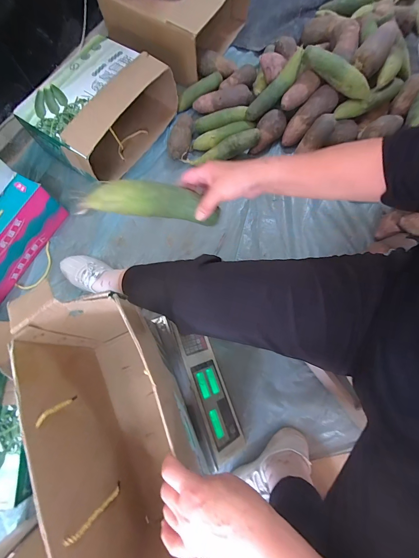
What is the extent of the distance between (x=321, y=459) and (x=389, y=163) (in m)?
0.631

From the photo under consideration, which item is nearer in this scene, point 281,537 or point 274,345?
point 281,537

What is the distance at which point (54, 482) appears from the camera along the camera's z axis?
1.107 ft

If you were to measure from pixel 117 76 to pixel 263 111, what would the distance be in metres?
0.419

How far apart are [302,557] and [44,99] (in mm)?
1027

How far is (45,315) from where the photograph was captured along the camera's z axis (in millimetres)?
368

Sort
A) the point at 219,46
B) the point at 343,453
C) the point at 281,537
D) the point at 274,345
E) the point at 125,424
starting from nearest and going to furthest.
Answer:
the point at 281,537 < the point at 274,345 < the point at 125,424 < the point at 343,453 < the point at 219,46

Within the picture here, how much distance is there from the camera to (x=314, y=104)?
771mm

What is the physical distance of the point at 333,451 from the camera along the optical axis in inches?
24.70

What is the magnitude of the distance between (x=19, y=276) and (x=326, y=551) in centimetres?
87.2

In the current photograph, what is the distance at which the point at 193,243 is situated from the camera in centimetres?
77.3

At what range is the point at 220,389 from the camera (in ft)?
2.097

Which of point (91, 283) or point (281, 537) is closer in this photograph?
point (281, 537)

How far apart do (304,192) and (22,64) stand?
3.240ft

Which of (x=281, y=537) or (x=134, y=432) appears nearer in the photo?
(x=281, y=537)

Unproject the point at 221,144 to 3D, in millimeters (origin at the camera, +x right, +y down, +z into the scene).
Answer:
(35, -395, 794)

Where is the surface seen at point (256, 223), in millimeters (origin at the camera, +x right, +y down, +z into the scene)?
(135, -161, 780)

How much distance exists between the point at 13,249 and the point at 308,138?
2.787 feet

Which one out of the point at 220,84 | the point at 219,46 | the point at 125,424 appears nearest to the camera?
the point at 125,424

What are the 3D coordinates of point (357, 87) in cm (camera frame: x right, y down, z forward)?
(40.5, -52.5, 74.3)

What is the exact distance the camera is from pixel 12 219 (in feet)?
2.151

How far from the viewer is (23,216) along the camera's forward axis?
0.672 metres

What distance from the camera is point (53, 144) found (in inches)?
29.11
